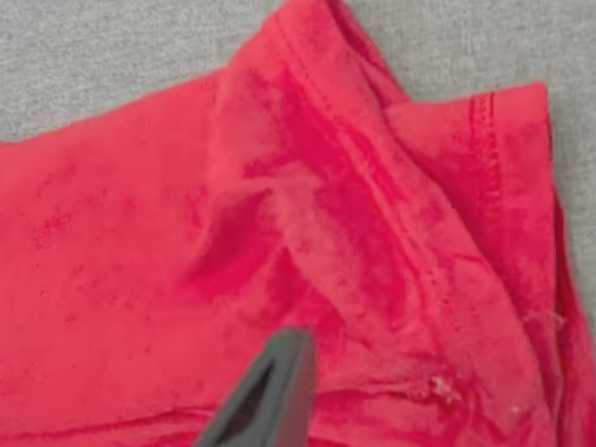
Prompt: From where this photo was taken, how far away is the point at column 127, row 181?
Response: The point at column 127, row 181 is at a depth of 0.205 metres.

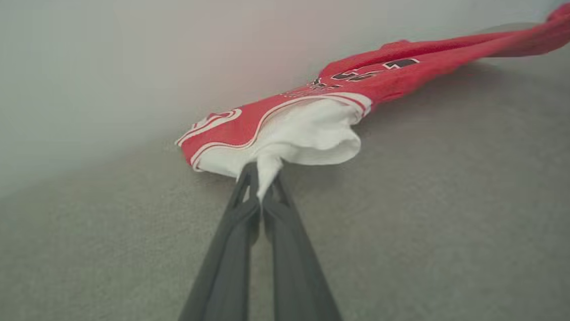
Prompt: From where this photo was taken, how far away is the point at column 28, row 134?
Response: The point at column 28, row 134 is at a depth of 0.356 metres.

